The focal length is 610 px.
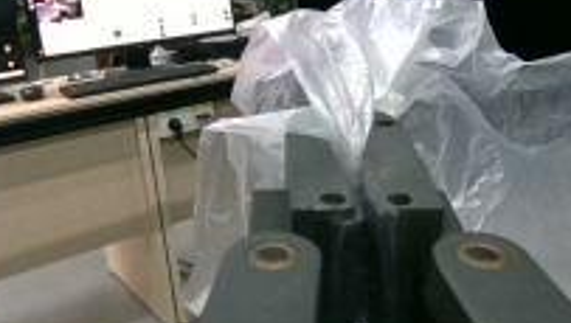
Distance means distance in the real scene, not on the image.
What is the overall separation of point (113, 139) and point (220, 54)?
573mm

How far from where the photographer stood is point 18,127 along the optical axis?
104.3 cm

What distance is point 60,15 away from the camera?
179.1 centimetres

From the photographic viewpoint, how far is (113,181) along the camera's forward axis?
1.703 meters

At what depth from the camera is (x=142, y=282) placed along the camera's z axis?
6.763 feet

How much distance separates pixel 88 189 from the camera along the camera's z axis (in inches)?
65.59

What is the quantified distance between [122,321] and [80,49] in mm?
897

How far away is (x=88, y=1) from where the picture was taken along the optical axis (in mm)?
1806

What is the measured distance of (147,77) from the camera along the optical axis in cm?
175.6

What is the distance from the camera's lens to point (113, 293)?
2.226 metres

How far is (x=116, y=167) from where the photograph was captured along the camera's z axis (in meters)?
1.695

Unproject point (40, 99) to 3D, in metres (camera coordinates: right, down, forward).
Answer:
(-0.659, -0.169, 1.637)

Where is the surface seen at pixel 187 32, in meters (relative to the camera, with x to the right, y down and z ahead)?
(-0.313, -0.414, 1.919)

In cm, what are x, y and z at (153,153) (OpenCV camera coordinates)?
(-37.5, -2.7, 174.2)

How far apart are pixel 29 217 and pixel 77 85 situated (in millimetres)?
390
